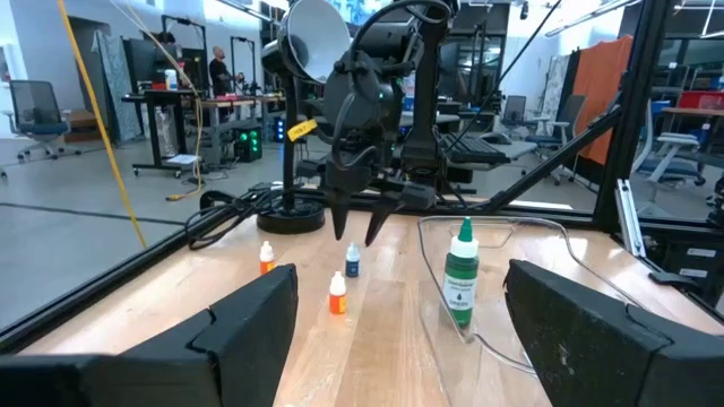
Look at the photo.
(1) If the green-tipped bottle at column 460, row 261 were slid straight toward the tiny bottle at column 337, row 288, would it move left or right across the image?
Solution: left
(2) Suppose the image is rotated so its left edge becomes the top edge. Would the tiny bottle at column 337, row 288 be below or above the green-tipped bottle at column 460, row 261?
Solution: above
